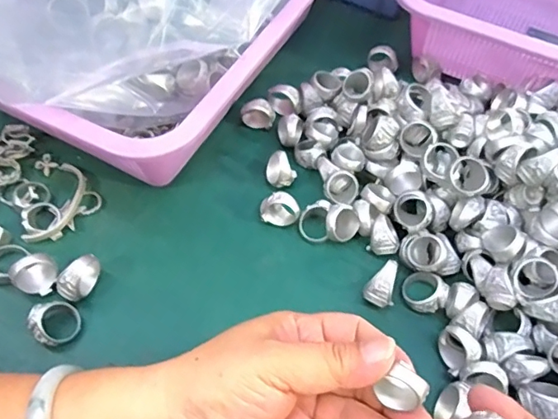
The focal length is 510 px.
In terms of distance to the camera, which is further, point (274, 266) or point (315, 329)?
point (274, 266)

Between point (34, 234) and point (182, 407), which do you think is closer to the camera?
point (182, 407)

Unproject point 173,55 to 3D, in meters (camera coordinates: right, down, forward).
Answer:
(-0.071, -0.104, 0.345)

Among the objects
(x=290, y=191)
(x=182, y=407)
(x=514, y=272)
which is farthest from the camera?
(x=290, y=191)

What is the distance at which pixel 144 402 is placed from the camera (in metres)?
0.22

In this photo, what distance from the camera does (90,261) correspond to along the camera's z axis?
31.2 cm

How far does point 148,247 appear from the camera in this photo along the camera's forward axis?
0.34 meters

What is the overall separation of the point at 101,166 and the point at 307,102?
166 mm

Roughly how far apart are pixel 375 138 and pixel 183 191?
144 millimetres

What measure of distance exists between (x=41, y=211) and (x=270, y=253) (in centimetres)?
15.9

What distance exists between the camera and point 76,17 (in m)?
0.33

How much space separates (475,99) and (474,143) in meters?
0.07

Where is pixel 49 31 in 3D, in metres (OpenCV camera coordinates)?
(-0.151, -0.117, 0.334)

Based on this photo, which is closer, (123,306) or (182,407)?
(182,407)

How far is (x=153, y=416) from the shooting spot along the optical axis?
0.708 feet

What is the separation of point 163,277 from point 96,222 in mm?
65

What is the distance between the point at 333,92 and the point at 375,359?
0.817ft

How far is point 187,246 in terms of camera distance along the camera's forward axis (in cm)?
34.6

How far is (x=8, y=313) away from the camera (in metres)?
0.31

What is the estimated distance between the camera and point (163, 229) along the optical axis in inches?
13.87

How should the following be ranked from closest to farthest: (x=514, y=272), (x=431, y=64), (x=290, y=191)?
1. (x=514, y=272)
2. (x=290, y=191)
3. (x=431, y=64)

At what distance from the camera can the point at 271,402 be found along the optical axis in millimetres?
210

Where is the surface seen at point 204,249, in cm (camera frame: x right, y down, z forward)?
(-5.1, 2.7, 34.5)
